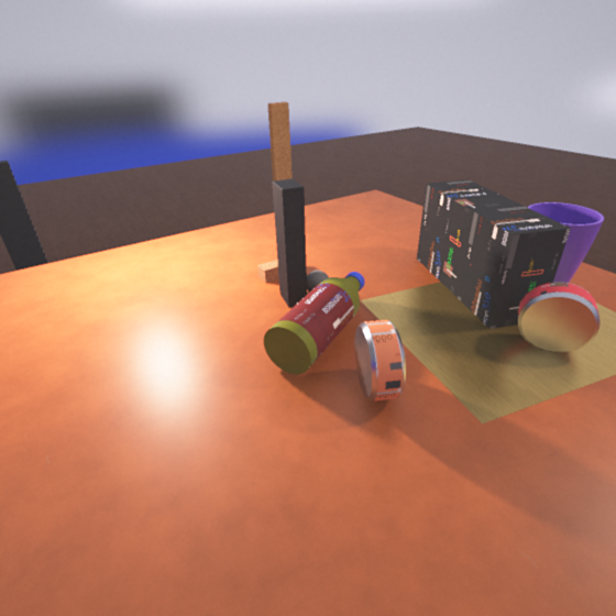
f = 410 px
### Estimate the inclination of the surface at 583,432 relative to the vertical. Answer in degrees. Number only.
90

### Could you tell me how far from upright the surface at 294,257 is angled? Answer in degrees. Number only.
0

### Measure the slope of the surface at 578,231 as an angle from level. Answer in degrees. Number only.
88

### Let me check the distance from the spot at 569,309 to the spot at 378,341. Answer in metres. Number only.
0.25

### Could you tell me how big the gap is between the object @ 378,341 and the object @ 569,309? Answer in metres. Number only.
0.18

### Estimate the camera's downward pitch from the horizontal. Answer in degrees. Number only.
32

